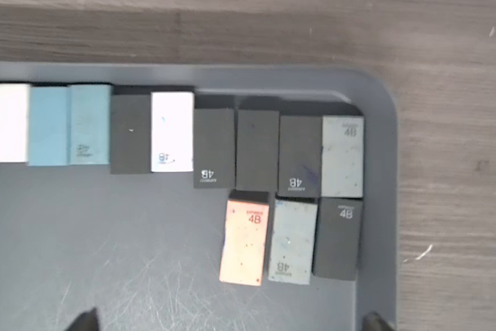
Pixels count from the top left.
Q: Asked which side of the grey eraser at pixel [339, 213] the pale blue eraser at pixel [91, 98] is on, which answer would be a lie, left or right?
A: right
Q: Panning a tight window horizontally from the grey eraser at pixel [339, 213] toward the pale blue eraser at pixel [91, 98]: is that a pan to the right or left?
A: left
